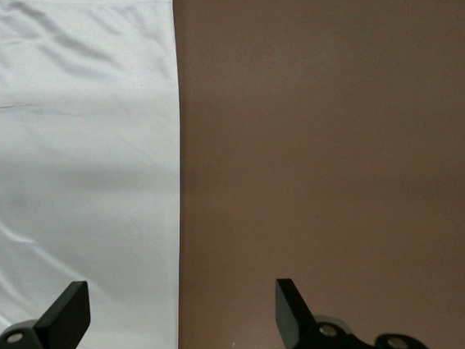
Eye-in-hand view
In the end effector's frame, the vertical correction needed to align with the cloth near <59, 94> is 12.8 cm up.
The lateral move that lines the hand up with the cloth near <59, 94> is 17.9 cm left.
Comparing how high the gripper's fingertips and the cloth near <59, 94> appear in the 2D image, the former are lower.
